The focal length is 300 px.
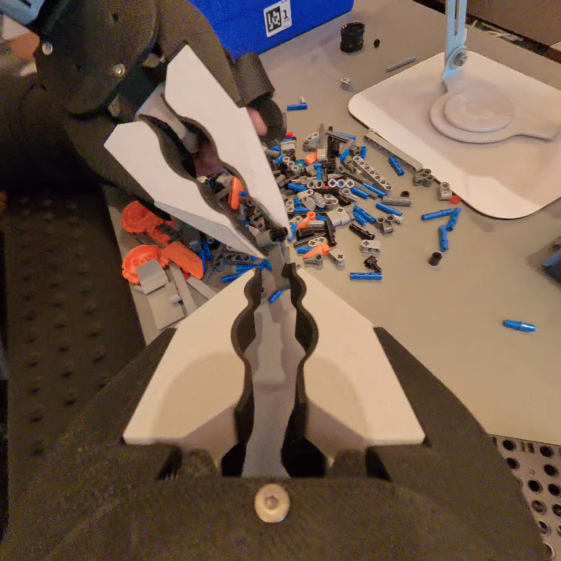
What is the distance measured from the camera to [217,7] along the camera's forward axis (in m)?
0.38

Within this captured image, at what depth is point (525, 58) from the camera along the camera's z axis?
1.149 ft

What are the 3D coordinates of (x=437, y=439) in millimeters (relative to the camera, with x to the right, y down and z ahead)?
(34, 35, 62)

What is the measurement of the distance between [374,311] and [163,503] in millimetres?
194

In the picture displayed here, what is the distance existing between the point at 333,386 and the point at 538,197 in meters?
0.28

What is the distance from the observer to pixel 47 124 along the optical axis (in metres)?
0.27

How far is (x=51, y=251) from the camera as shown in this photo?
269mm

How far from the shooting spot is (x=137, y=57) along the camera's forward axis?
14.9 centimetres

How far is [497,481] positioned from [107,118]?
8.16 inches

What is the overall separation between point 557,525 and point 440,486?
139 millimetres

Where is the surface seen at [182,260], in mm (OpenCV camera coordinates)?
(-82, -15, 246)

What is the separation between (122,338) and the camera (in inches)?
8.56

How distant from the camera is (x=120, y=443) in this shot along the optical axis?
5.9 cm

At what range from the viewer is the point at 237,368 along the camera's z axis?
78 millimetres

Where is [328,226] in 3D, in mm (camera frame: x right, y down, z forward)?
(40, -44, 256)

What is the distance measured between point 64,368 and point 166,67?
0.667 feet

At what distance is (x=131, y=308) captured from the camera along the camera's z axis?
0.792ft
